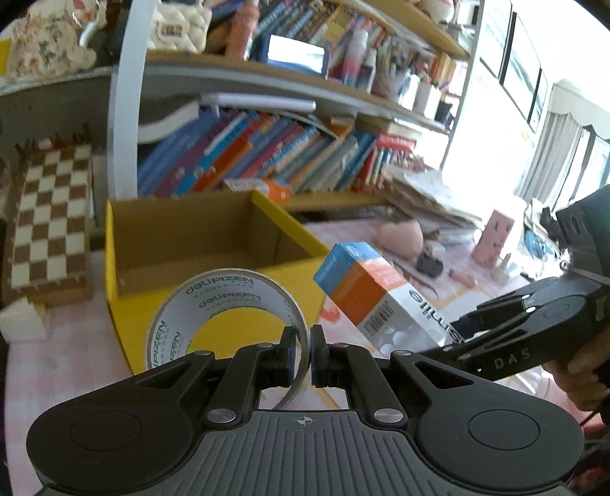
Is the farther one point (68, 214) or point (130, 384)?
point (68, 214)

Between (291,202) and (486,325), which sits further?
(291,202)

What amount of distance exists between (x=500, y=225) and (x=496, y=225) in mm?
13

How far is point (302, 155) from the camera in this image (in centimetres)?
66.5

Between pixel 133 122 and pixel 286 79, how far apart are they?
1.098 feet

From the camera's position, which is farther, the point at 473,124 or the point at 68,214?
the point at 473,124

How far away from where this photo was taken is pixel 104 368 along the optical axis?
9.46 inches

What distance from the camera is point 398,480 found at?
3.9 cm

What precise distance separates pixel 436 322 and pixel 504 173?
3093mm

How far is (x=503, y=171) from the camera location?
2.325 metres

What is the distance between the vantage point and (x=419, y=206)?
727 millimetres

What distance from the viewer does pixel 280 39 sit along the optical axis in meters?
0.438

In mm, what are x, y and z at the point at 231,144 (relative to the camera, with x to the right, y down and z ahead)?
(-154, -246, 540)

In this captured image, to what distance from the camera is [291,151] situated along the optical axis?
24.67 inches

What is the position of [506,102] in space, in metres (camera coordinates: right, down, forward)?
(1.627, -1.304, 1.593)

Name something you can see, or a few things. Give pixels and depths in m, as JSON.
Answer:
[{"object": "tape roll", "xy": [225, 301], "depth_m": 0.147}]

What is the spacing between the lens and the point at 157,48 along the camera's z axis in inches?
11.78

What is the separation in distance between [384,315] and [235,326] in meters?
0.156
